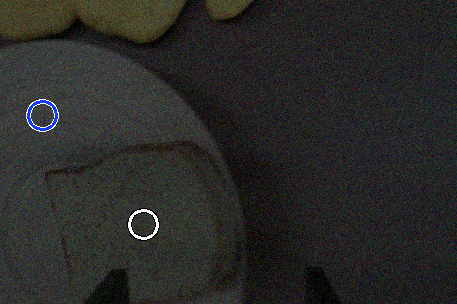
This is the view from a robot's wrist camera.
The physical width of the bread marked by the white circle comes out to 4.6 inches.
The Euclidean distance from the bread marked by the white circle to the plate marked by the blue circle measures 4.8 inches.
